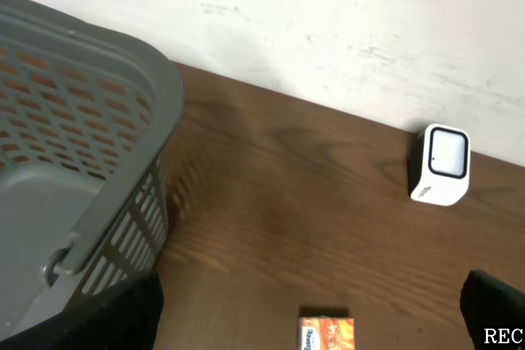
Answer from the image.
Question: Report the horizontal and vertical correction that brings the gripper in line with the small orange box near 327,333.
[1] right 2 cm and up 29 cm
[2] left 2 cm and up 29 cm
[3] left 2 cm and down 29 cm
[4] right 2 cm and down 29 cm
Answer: 4

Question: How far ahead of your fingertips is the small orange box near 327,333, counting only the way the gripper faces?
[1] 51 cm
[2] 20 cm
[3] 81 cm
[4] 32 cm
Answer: 2

